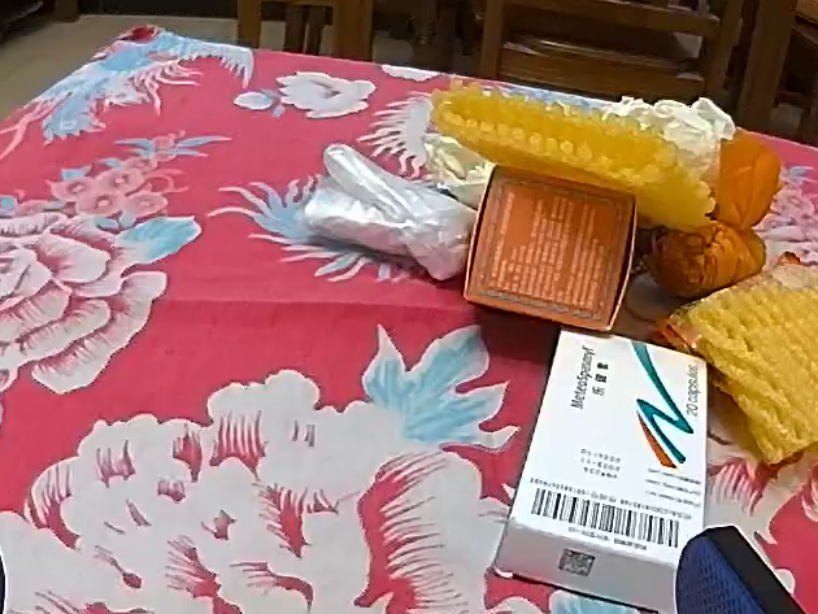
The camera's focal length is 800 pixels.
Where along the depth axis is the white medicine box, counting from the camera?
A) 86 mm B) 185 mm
B
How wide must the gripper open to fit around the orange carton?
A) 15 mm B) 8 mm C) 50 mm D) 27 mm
C
